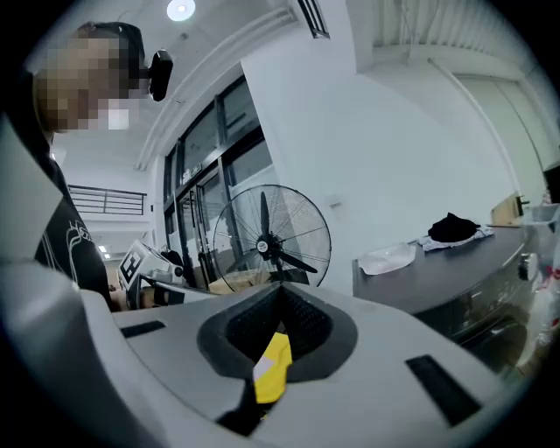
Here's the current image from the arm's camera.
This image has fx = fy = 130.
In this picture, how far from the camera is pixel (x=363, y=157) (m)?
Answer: Approximately 0.853 m.
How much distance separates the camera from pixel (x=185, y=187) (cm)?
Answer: Estimated at 252.4 cm.
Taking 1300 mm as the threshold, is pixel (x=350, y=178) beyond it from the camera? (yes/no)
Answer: no
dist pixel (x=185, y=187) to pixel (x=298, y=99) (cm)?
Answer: Straight line: 275.7 cm.
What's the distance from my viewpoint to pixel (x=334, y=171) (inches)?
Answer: It's roughly 37.8 in from the lens.
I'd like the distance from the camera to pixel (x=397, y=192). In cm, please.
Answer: Roughly 74.3 cm.
